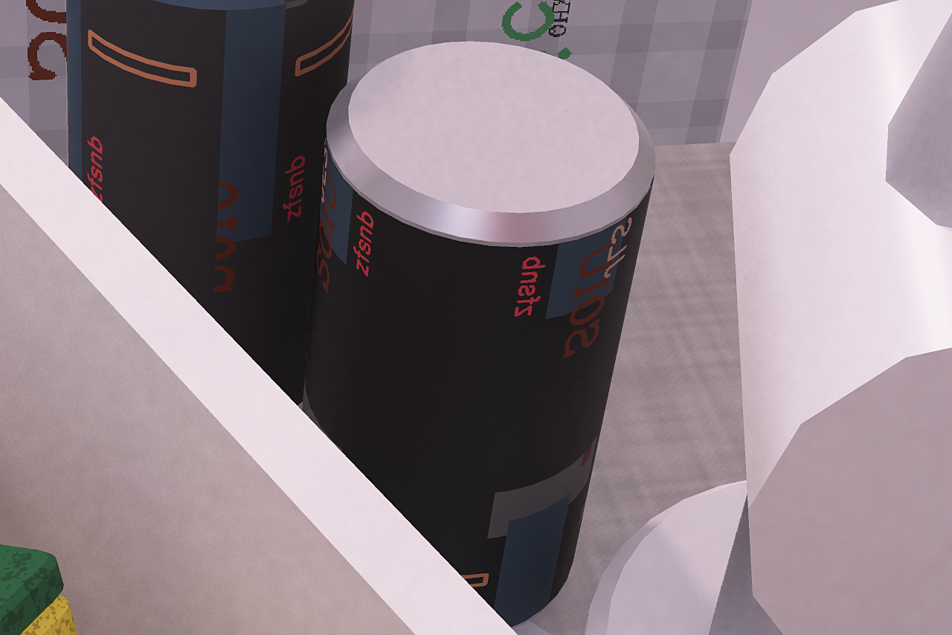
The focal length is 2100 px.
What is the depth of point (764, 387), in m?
0.349
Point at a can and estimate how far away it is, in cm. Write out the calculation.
Position in the image: (477, 299)
Opposite edges: (311, 294), (615, 358)
Span in the image = sqrt((615 - 311)^2 + (358 - 294)^2) = 311 px
True span ≈ 6.4 cm
Depth = focal length * true span / span in the image = 2100 * 6.4 / 311 = 43.2 cm
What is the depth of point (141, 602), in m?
0.317
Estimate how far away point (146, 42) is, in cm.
43.3
